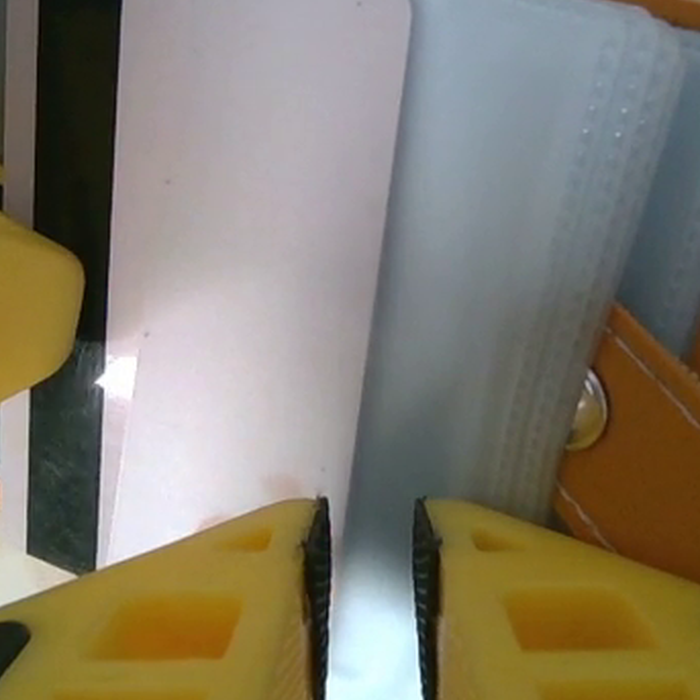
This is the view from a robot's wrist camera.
In the frame, is the white card at column 247, row 227 left or right of the gripper jaws? Format: JSON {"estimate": "left"}
To move toward the white card at column 247, row 227, should the gripper go up or down in the image? Format: JSON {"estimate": "up"}
